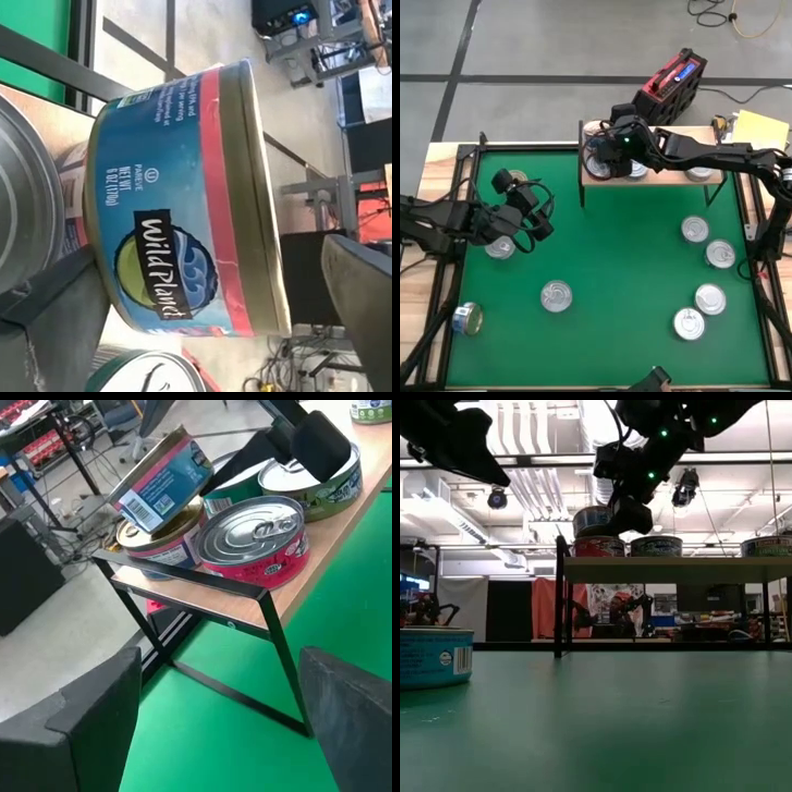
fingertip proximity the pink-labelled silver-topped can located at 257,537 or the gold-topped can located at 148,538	The pink-labelled silver-topped can
